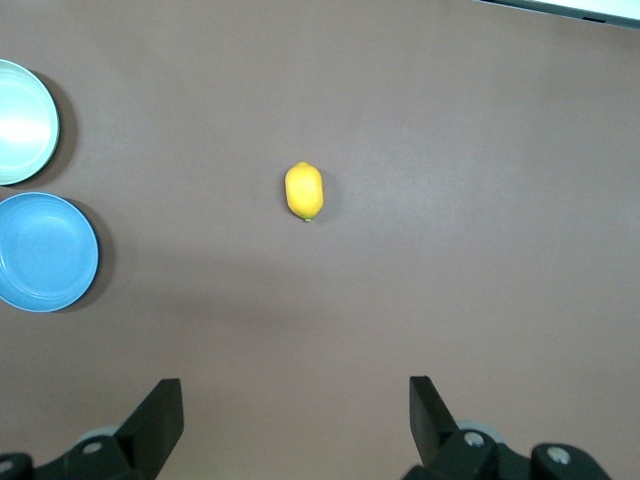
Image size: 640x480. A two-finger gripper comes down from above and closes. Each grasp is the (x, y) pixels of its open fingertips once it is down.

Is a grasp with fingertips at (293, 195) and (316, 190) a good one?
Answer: No

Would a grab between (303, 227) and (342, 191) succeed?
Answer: No

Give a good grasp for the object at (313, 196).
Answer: [[280, 191], [329, 191]]

